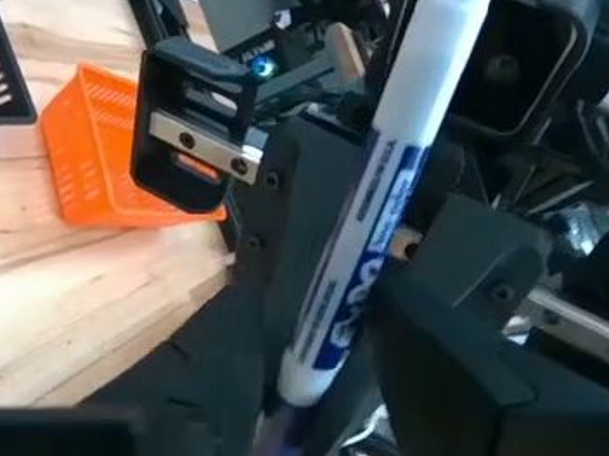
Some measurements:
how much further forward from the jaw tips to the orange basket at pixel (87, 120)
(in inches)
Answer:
11.0 inches
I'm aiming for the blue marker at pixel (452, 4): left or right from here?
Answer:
right
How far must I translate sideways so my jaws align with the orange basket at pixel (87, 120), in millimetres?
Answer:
135 millimetres left
